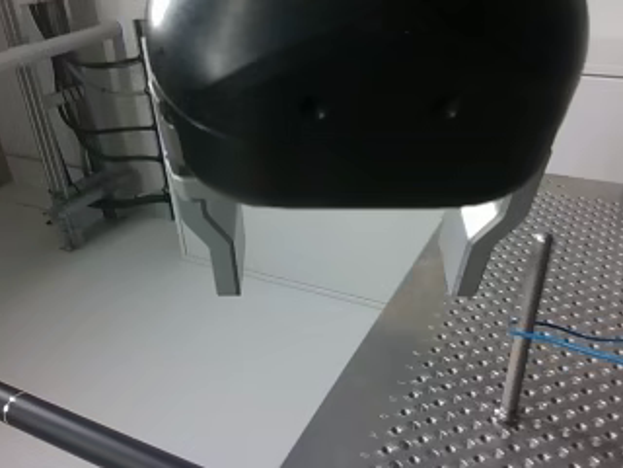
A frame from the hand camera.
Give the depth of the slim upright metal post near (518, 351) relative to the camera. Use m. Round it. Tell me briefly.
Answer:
Approximately 0.4 m.
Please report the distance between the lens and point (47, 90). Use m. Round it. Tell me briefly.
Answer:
The depth is 1.9 m.
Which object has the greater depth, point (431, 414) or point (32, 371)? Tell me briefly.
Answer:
The more distant is point (32, 371).
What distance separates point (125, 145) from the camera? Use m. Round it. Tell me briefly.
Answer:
I'd say 2.1 m.
